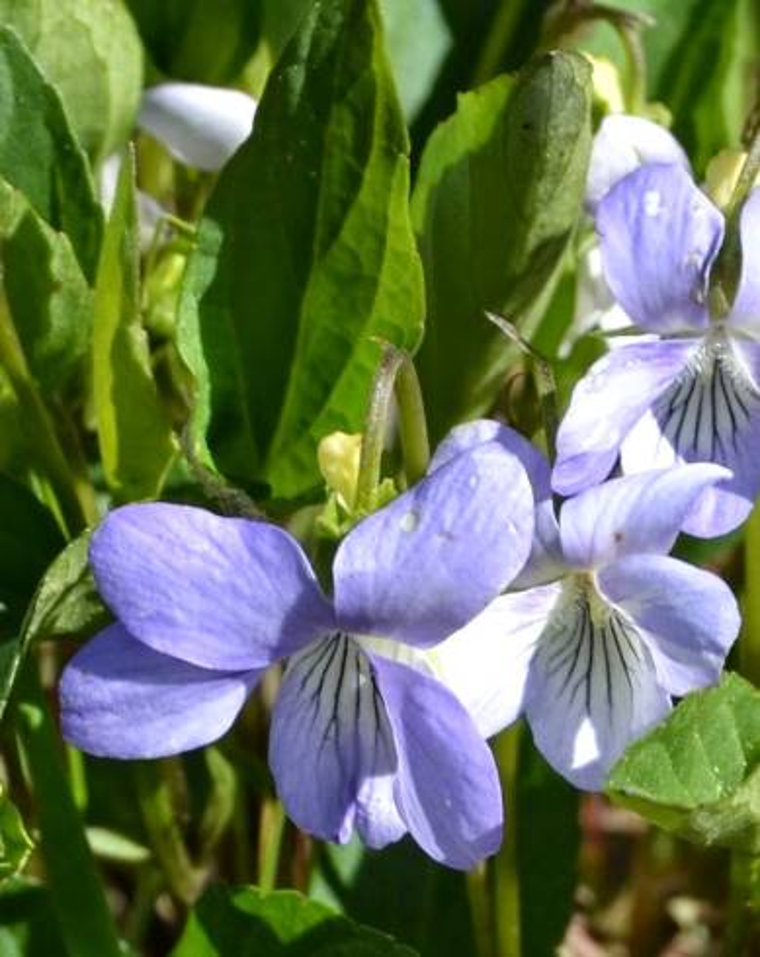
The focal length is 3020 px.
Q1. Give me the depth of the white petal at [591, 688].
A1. Around 15.8 centimetres.

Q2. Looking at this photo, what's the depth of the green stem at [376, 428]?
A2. Maybe 15.4 centimetres.

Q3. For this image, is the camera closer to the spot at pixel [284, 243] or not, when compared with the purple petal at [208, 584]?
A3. No.

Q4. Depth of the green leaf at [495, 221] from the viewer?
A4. Estimated at 17.7 centimetres.

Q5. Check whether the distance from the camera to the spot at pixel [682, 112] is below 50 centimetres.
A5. Yes.

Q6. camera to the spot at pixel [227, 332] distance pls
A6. Close to 17.6 centimetres.

